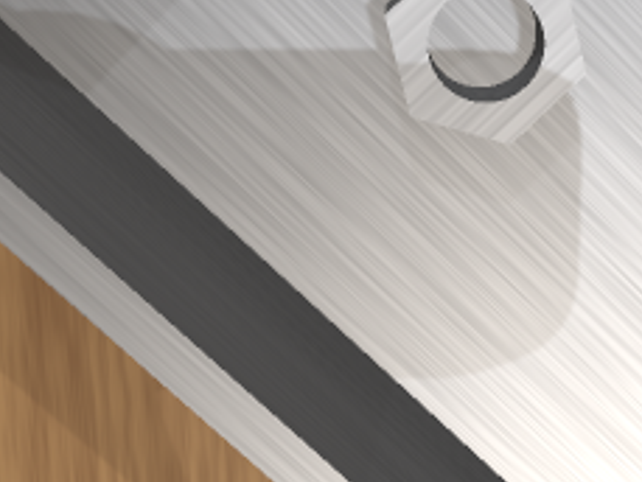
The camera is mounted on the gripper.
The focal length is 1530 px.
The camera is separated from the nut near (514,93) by 26.9 cm.
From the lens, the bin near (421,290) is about 29.6 cm away.
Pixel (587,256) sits 29.2 cm from the camera.
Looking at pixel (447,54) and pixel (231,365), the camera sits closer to pixel (231,365).
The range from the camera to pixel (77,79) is 28.8 cm.
